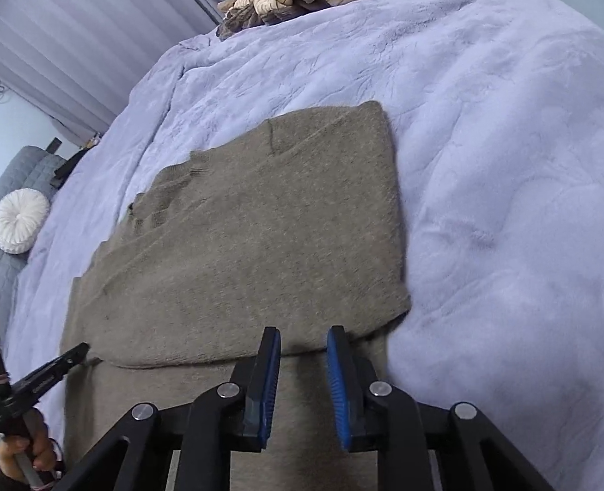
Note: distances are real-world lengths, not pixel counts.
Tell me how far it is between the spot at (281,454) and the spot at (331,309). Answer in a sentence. Measured point to point, the spot at (281,454) and the spot at (331,309) are 75 mm apart.
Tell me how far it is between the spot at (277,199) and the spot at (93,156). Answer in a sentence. Measured point to point, the spot at (277,199) and the spot at (93,156) are 1098 mm apart.
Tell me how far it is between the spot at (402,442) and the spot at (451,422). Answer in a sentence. Measured point to point, the spot at (402,442) and the spot at (451,422) are 19 mm apart.
